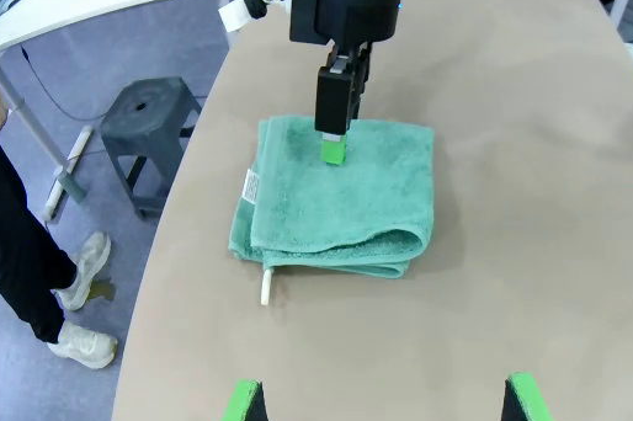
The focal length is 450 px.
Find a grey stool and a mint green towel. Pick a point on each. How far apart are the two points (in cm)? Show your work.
Grey stool: pixel (143, 123), depth ≈ 115.9 cm
Mint green towel: pixel (358, 216), depth ≈ 40.2 cm
Offset in the image plane ≈ 80.1 cm
Depth offset = 115.9 - 40.2 = 75.7 cm
Distance = sqrt(offset in the image plane^2 + depth offset^2) = sqrt(80.1^2 + 75.7^2) = 110.2 cm
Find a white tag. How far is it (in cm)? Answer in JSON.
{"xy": [253, 180], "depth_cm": 44.2}
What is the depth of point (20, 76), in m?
2.118
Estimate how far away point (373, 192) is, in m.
0.414
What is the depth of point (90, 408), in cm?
118.6
